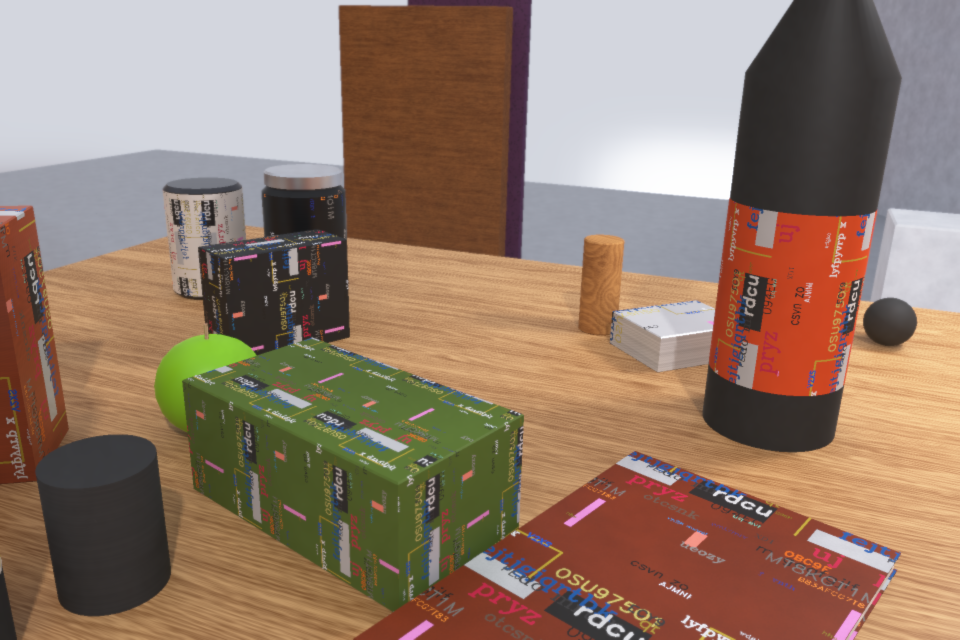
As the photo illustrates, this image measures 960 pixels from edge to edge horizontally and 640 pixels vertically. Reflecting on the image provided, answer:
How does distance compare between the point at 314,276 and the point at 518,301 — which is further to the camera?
the point at 518,301

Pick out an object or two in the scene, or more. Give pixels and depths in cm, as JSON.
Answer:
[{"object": "box", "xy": [356, 464], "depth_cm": 35.5}]

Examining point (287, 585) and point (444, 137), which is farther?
point (444, 137)

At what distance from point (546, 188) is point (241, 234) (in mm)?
4457

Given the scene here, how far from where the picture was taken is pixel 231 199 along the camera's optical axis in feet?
2.531

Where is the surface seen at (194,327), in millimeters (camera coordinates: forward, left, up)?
(715, 255, -7)

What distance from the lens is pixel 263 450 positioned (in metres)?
0.401

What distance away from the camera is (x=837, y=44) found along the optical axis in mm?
447

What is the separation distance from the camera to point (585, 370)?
642 millimetres

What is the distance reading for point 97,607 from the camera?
1.170 ft

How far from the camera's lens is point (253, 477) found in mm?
414

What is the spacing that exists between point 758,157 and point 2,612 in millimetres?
447

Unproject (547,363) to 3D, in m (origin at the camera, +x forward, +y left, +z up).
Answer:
(0.654, -0.055, -0.036)

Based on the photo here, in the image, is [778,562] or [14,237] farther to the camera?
[14,237]

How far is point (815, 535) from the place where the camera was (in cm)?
41.2

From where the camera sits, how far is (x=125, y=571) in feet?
1.169

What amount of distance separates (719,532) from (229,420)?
0.260 meters

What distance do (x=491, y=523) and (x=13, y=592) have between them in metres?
0.226
